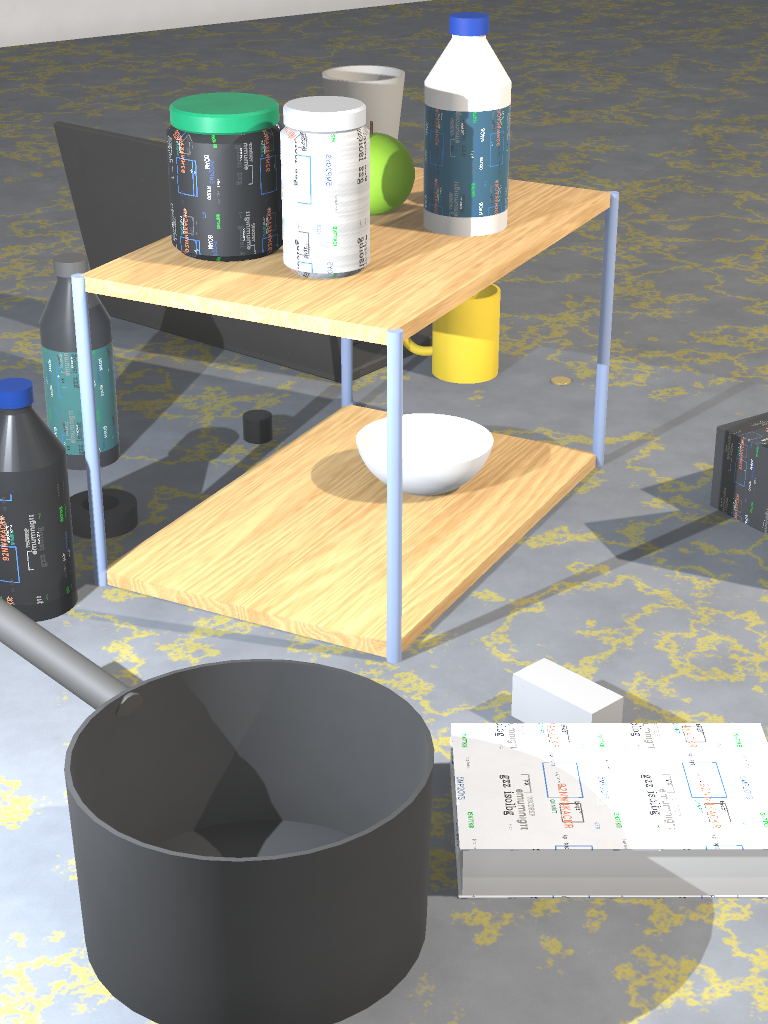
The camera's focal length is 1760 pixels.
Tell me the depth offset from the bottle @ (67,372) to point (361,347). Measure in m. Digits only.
0.30
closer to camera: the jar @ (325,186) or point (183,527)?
jar @ (325,186)
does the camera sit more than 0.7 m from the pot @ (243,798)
Yes
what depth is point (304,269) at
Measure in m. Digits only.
1.27
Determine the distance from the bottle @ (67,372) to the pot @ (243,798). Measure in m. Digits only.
0.59
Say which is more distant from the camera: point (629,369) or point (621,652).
point (629,369)
